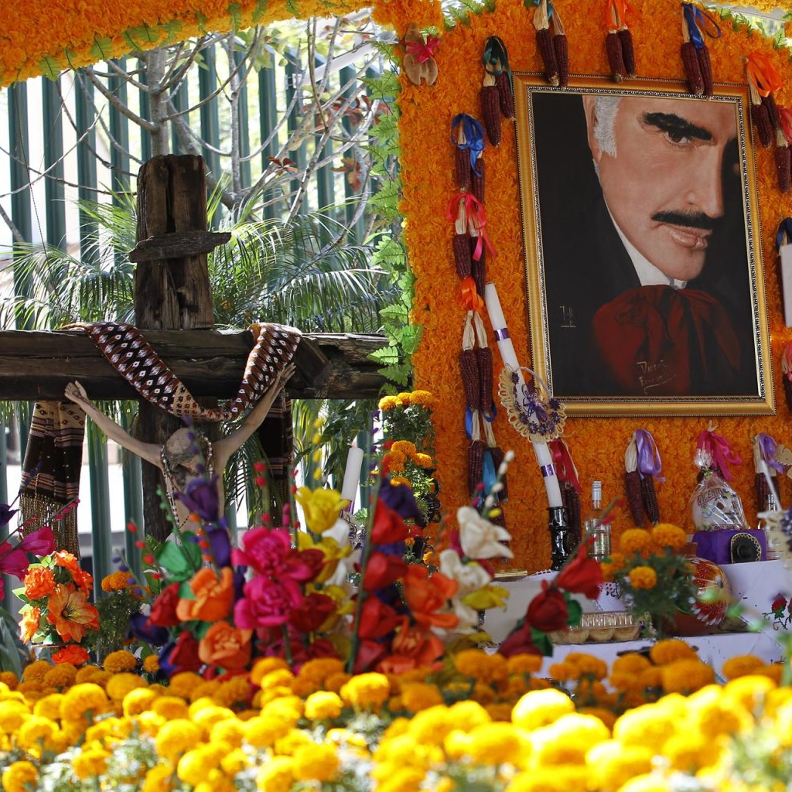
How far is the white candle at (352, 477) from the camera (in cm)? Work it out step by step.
Endpoints: (355, 442), (349, 504)
Real span ≈ 22.6 cm
Apparent span = √((355 - 349)² + (504 - 442)²) = 62 px
Focal length ≈ 1470 px
Depth = focal length × real span / apparent span = 1470 × 22.6 / 62 = 535.8 cm
